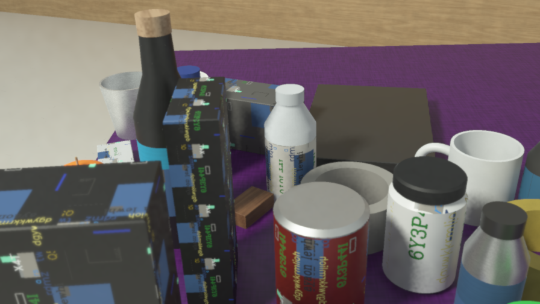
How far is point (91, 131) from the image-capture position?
8.425 feet

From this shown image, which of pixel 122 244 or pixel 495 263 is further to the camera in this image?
pixel 495 263

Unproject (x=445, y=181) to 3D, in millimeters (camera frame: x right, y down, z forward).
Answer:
(142, 24, 439)

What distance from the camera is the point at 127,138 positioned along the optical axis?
0.773m

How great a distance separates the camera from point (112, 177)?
0.258m

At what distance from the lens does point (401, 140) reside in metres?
0.675

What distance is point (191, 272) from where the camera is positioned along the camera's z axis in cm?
43.4

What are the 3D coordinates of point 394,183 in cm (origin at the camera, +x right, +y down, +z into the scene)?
(10.5, 2.7, 45.5)

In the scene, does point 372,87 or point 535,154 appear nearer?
point 535,154

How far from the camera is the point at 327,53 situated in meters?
1.093

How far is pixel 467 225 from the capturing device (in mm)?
567

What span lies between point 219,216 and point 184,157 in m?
0.056

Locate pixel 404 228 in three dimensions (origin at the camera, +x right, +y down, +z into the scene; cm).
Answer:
(11.2, 6.4, 45.3)

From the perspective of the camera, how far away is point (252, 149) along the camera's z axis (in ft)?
2.373

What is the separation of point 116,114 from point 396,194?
0.446m

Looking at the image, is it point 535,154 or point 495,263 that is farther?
point 535,154

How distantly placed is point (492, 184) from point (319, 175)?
17.3 cm

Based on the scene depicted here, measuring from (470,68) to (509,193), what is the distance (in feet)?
1.629

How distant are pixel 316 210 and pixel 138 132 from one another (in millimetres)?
192

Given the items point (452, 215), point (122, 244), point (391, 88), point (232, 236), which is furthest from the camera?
point (391, 88)

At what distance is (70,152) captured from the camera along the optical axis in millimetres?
2377

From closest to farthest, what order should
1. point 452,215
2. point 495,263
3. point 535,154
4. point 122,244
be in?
point 122,244 → point 495,263 → point 452,215 → point 535,154

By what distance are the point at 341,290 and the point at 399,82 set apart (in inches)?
23.69
